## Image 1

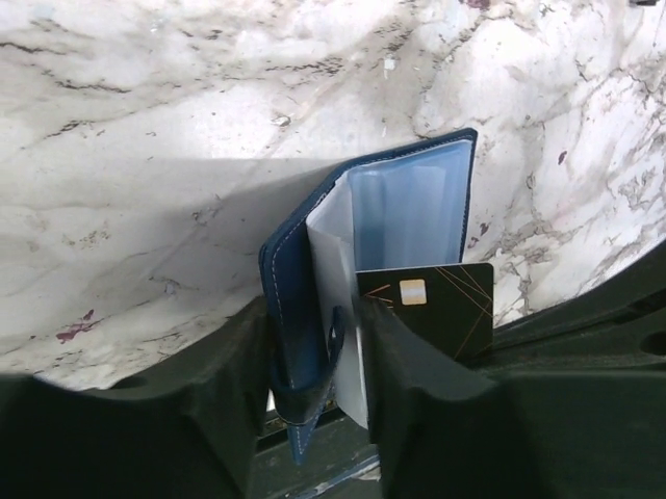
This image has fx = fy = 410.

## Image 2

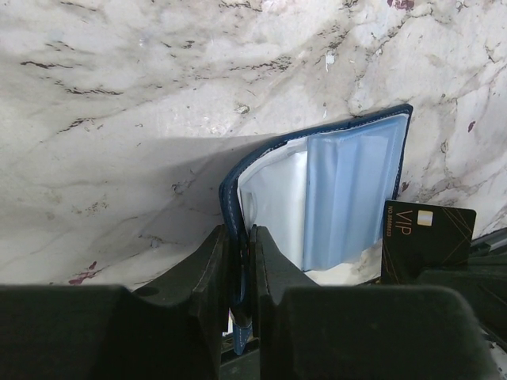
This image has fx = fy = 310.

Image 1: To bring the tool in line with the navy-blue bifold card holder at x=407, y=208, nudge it right.
